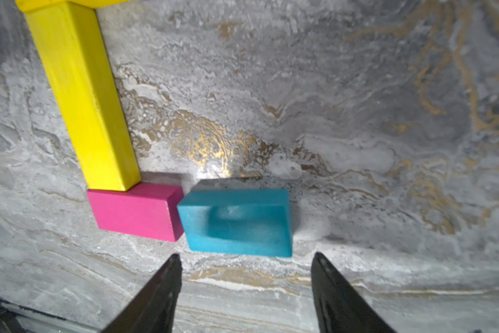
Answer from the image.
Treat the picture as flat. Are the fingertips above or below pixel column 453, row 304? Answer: above
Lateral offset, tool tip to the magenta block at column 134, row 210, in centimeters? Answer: 7.0 centimeters to the left
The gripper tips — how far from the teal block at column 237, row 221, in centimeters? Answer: 2.0 centimeters
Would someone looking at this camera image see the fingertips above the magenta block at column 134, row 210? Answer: no
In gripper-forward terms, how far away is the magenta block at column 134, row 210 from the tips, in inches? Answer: 1.2 inches
